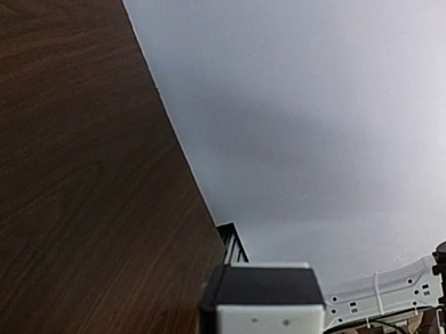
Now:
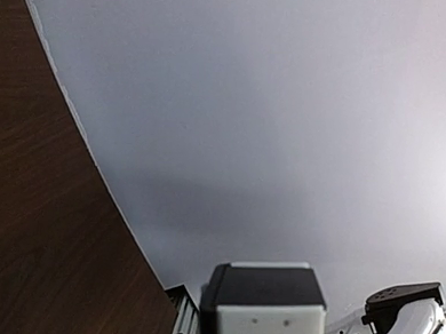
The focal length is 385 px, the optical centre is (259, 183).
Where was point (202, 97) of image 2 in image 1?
[275, 27]
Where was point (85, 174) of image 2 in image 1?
[147, 94]
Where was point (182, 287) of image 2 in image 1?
[231, 225]
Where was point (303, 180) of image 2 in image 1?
[369, 121]
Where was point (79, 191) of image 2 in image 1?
[141, 110]
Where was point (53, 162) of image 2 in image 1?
[118, 76]
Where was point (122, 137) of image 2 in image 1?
[185, 63]
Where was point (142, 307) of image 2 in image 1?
[196, 239]
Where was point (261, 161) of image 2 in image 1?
[329, 98]
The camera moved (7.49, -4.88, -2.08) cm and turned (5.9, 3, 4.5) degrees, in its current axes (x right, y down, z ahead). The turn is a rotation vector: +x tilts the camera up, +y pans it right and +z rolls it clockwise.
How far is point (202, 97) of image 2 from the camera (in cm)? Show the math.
Match in image 1: (275, 27)
Lens distortion: too large to triangulate
Depth ≈ 66.6 cm
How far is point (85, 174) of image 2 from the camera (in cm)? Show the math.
Match in image 1: (147, 94)
Lens distortion: too large to triangulate
Depth ≈ 59.0 cm
